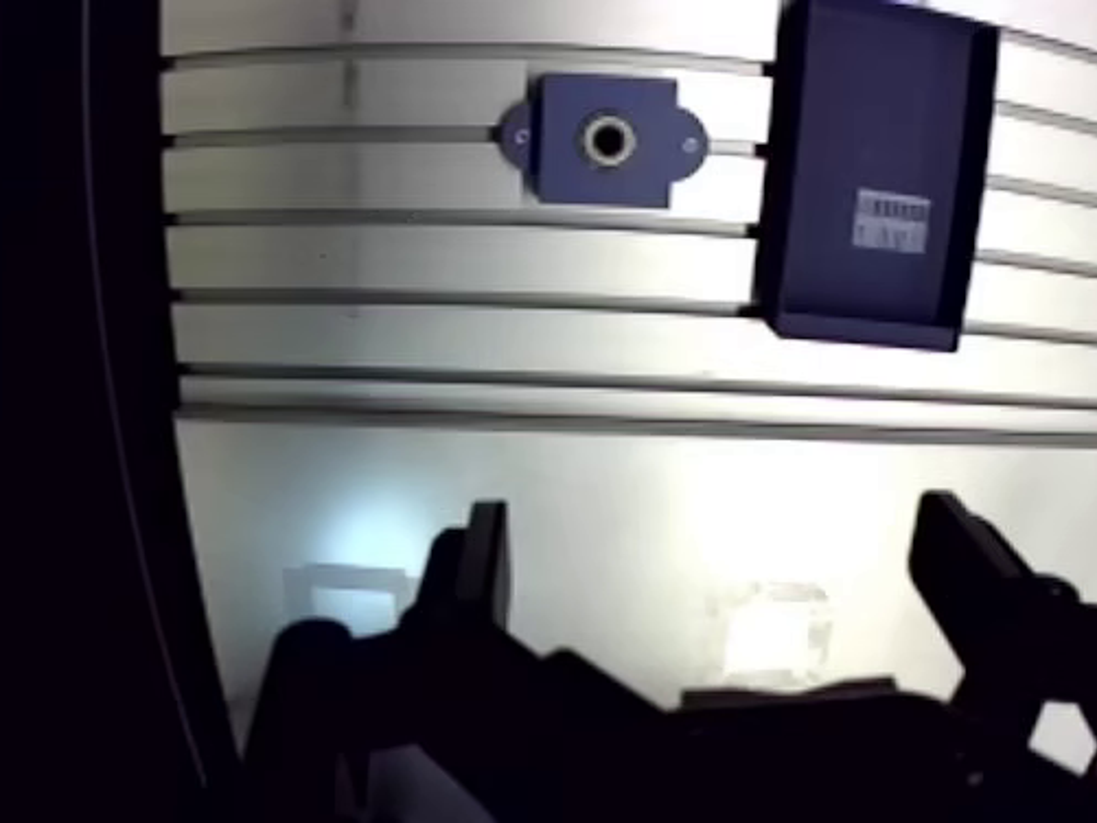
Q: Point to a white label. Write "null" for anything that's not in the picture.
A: column 894, row 217
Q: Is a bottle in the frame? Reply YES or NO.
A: NO.
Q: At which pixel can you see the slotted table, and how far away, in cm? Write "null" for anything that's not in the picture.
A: column 517, row 263, 50 cm
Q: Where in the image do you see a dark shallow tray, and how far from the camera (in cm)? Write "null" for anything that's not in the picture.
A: column 861, row 329, 49 cm
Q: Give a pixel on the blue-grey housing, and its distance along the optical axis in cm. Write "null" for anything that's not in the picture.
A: column 559, row 141, 45 cm
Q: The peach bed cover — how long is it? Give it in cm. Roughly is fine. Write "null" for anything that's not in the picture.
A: null
